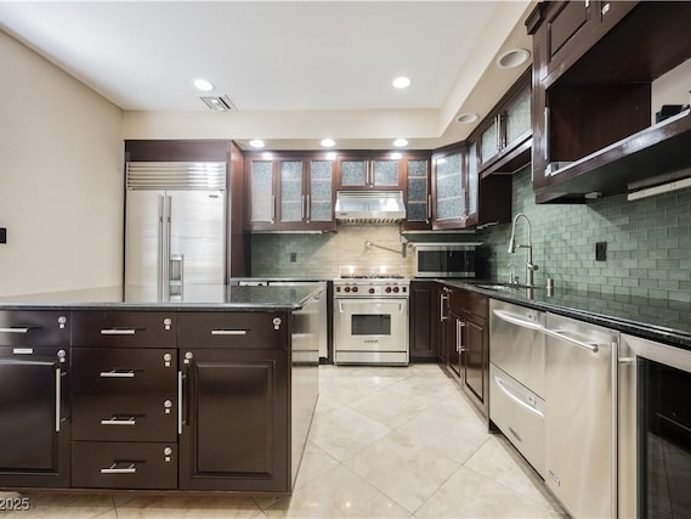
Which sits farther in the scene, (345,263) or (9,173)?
(345,263)

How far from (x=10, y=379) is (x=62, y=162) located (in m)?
1.94

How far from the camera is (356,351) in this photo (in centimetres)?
344

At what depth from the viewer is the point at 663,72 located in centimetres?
145

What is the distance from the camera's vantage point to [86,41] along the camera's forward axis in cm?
228

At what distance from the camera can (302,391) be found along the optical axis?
178 cm

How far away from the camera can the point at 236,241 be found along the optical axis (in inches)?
138

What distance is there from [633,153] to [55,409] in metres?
2.66

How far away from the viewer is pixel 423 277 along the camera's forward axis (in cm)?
358

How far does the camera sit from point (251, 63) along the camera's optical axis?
2502 mm

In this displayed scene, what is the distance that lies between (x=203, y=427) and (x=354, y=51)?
8.49 ft

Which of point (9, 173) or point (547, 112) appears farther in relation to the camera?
point (9, 173)

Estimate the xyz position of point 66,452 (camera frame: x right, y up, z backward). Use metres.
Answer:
(-1.28, -0.89, -1.45)

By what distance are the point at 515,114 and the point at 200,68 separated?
2521 millimetres

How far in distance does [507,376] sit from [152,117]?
4.06 m

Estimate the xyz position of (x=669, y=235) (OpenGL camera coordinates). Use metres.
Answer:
(1.56, 0.12, -1.47)

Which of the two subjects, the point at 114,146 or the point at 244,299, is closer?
the point at 244,299

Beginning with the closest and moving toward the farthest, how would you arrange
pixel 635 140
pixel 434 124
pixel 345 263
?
pixel 635 140, pixel 434 124, pixel 345 263

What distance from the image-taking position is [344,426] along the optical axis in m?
2.19

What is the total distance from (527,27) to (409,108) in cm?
160

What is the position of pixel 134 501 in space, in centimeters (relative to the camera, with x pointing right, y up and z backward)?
(-102, -117, -152)

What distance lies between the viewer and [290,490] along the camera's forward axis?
1.40 meters

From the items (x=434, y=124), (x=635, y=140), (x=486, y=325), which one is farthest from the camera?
(x=434, y=124)
